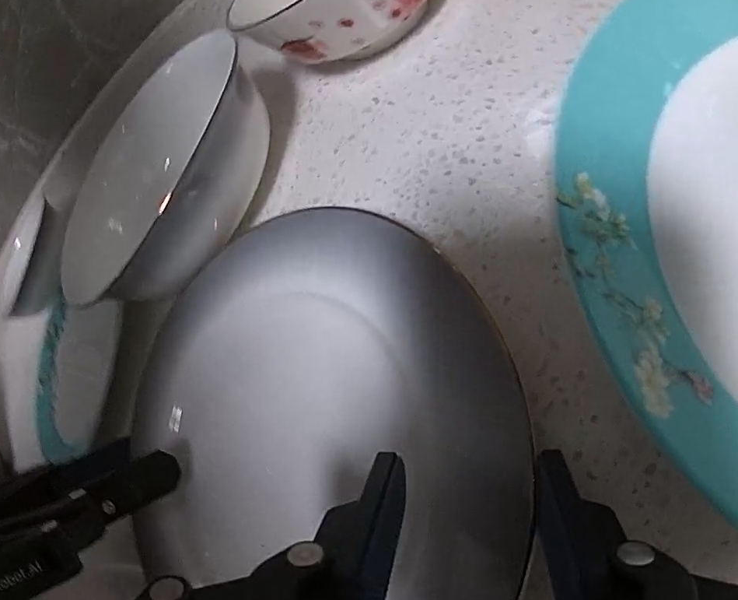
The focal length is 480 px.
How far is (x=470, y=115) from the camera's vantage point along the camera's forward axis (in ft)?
0.57

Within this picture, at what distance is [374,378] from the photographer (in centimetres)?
15.1

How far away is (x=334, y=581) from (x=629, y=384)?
6.7 cm

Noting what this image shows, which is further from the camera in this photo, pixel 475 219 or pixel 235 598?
pixel 475 219

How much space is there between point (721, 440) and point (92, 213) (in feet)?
1.03

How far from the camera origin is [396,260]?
0.510ft

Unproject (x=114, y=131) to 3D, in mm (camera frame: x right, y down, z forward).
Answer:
(-167, -109, 260)

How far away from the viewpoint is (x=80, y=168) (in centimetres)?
40.4

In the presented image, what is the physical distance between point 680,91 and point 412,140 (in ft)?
0.34

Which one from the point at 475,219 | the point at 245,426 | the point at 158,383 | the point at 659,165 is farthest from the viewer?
the point at 158,383

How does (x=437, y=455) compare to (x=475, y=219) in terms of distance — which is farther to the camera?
(x=475, y=219)

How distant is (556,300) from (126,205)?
25.5 cm

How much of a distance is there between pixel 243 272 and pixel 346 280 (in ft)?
0.18

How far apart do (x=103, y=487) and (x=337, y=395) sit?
0.376 feet

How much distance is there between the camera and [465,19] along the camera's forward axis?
196 millimetres

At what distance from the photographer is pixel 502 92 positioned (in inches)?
6.60

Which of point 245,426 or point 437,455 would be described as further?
point 245,426

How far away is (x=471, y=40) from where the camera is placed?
0.19m

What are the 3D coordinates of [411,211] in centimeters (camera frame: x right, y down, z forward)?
(1.5, -3.2, 17.2)

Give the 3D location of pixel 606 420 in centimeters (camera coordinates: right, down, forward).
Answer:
(6.3, 3.2, 11.3)

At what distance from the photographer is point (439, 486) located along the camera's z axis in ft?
0.41

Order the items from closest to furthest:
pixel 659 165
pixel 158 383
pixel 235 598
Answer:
pixel 235 598 < pixel 659 165 < pixel 158 383

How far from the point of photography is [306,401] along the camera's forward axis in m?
0.17
